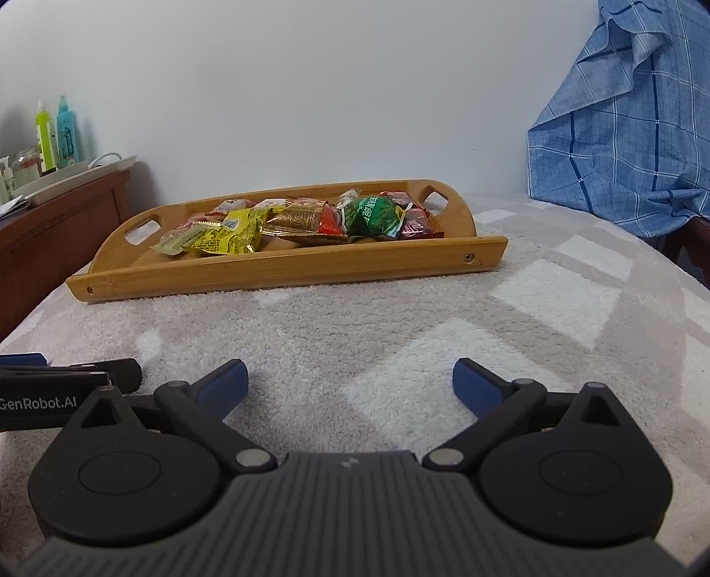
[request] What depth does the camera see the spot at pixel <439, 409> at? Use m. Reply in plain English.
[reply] The spot at pixel <439, 409> sits 0.137 meters from the camera.
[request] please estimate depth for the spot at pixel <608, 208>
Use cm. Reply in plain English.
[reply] The spot at pixel <608, 208> has a depth from the camera of 42.7 centimeters.
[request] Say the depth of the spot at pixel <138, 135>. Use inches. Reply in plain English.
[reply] Seen from the camera, the spot at pixel <138, 135> lies at a depth of 21.8 inches.
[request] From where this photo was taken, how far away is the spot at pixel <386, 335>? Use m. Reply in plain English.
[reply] From the viewpoint of this photo, the spot at pixel <386, 335> is 0.185 meters away.
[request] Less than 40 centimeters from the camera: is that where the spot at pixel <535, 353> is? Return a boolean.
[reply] true
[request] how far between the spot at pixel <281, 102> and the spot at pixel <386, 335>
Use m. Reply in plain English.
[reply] A string stretched from the spot at pixel <281, 102> to the spot at pixel <386, 335> would measure 0.529 meters.
